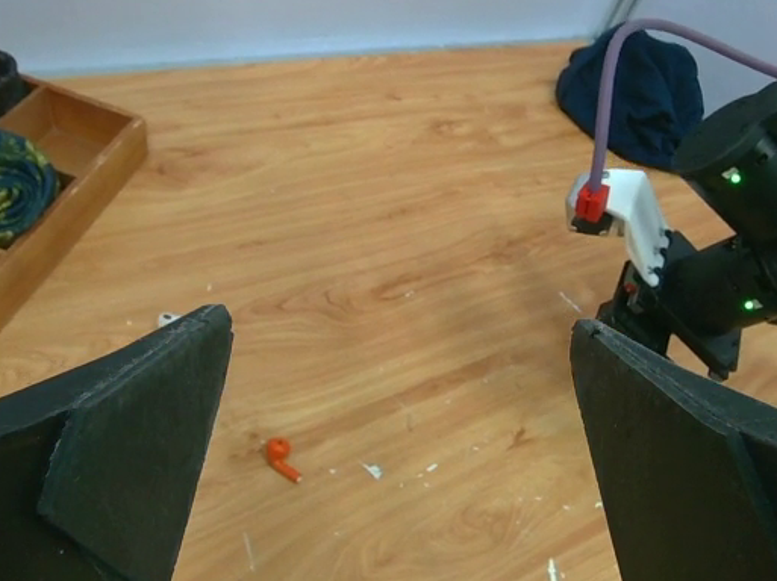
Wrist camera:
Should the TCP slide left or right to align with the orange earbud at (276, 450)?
Left
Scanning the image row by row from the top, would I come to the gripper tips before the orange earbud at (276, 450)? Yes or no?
Yes
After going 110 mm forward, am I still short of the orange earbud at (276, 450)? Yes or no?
No
